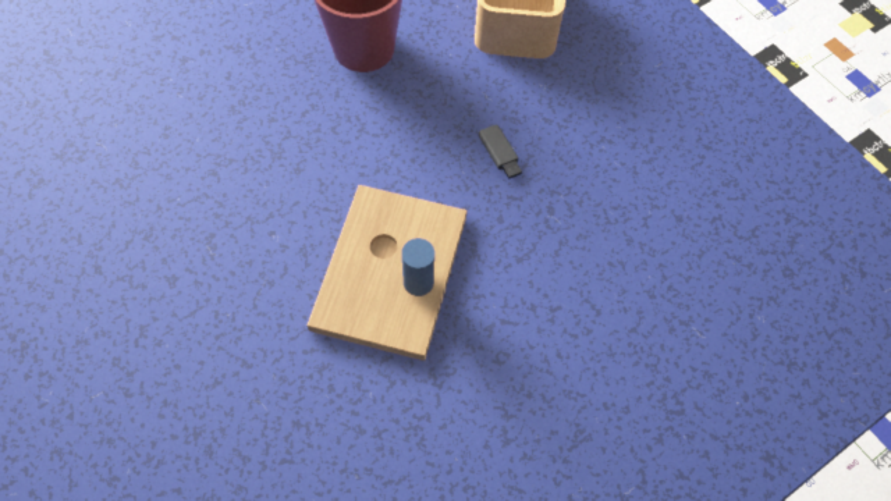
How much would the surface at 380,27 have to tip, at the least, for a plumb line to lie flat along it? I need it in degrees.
9

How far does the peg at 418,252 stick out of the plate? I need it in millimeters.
48

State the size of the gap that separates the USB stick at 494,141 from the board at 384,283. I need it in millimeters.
49

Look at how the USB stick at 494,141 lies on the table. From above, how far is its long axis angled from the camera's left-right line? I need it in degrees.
64

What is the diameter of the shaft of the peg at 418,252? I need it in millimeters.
23

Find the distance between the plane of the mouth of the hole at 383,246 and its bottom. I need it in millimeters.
6

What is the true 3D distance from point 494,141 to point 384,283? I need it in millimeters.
156

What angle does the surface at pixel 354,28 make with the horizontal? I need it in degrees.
82

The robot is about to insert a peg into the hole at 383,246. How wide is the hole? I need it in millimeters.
21

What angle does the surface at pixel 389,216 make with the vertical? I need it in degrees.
90

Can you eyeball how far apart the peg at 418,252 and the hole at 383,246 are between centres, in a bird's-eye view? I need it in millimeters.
40

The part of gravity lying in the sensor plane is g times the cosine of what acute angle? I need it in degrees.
63

